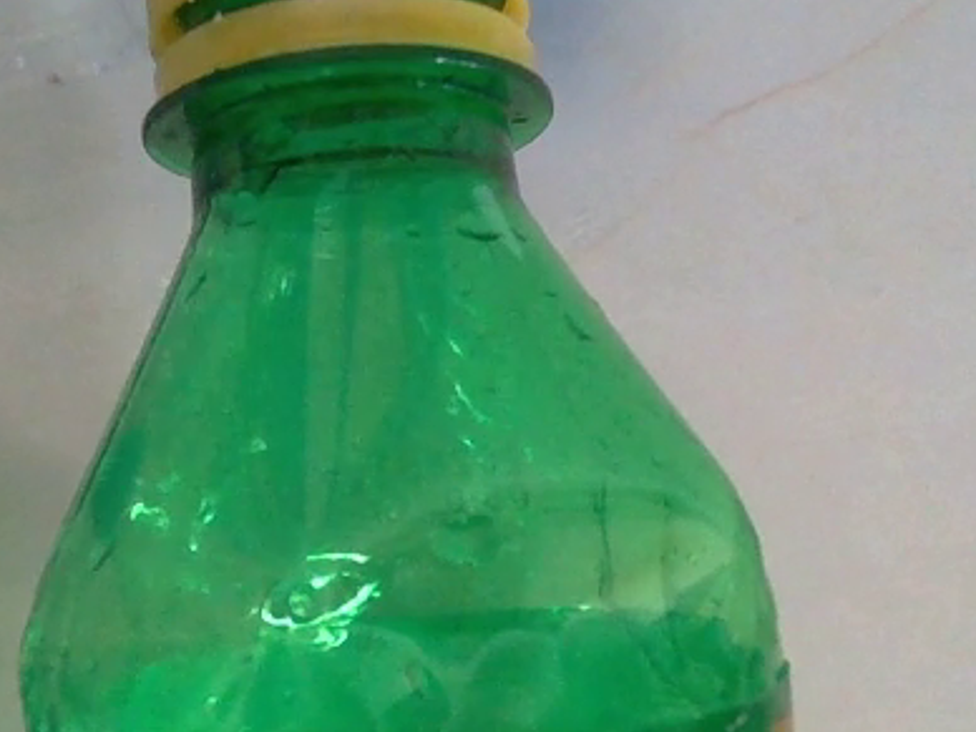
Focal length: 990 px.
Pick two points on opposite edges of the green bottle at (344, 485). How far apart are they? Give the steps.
Real span ≈ 4.6 cm
Edge pixels: (84, 485), (730, 485)
Span in pixels = 730 - 84 = 646 px
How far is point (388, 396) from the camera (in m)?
0.06
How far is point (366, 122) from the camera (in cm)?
7.2
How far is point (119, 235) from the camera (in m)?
0.13
